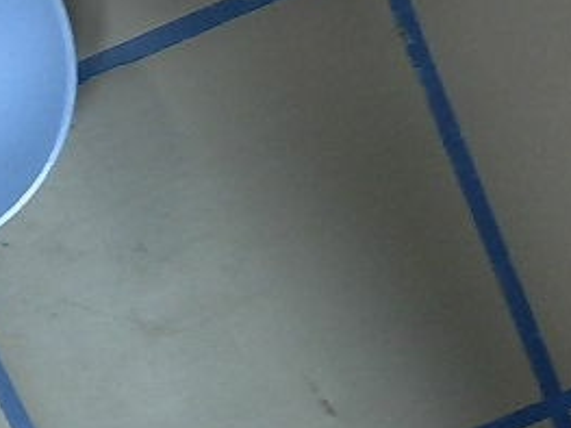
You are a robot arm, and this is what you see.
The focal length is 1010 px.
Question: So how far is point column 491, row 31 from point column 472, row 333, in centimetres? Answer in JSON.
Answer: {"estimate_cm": 14.3}

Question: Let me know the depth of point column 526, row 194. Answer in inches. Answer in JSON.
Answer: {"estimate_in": 19.2}

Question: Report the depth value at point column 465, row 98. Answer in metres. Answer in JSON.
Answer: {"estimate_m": 0.472}

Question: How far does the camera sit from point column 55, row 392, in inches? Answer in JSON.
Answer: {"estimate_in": 18.7}

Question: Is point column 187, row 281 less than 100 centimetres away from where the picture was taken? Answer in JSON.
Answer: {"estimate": true}

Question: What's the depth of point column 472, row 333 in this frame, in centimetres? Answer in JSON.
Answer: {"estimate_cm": 50.1}

